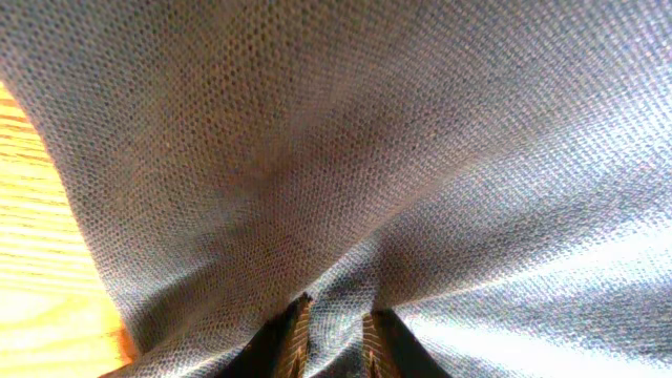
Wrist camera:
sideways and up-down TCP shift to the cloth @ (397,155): right by 1.4cm, up by 4.7cm
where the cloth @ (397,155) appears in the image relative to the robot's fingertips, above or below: above
